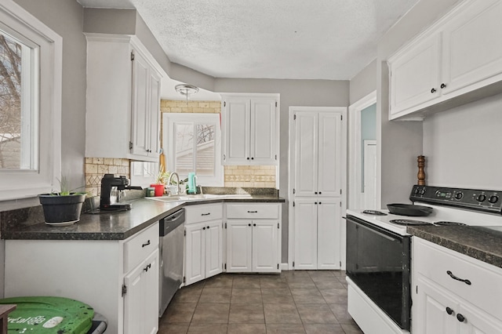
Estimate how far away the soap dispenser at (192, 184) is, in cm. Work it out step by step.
Edge pixels: (192, 172), (191, 194)
Physical size ≈ 30.1 cm
Size in the image = sqrt((192 - 191)^2 + (194 - 172)^2) = 22 px
Focal length ≈ 280 px
Distance = focal length * physical size / size in the image = 280 * 30.1 / 22 = 383.1 cm
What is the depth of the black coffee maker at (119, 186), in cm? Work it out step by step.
Edge pixels: (112, 173), (112, 210)
Physical size ≈ 28.5 cm
Size in the image = 210 - 173 = 37 px
Distance = focal length * physical size / size in the image = 280 * 28.5 / 37 = 215.7 cm
